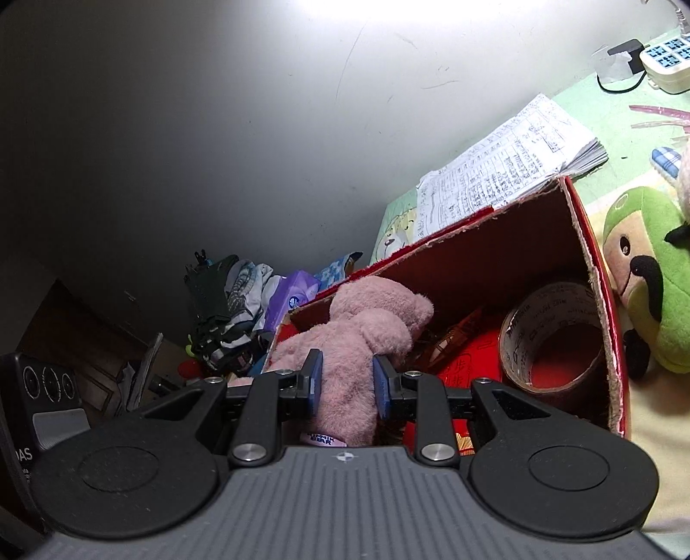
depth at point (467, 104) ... 17.6 inches
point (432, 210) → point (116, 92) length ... 30.9 inches
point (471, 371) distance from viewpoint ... 8.5 inches
